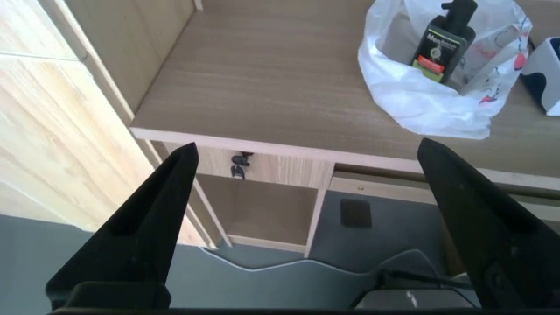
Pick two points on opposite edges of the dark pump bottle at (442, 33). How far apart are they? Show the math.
True span: about 6.4 cm
Edge pixels: (429, 24), (466, 49)
Span in the image = sqrt((466 - 429)^2 + (49 - 24)^2) = 45 px
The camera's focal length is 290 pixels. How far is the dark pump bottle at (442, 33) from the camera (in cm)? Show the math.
Distance from the camera = focal length * true span / span in the image = 290 * 6.4 / 45 = 41.2 cm
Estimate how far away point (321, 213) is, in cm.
113.4
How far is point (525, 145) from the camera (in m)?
0.424
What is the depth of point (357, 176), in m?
0.505
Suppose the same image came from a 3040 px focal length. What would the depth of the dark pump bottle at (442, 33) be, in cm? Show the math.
Distance from the camera = focal length * true span / span in the image = 3040 * 6.4 / 45 = 432.4 cm
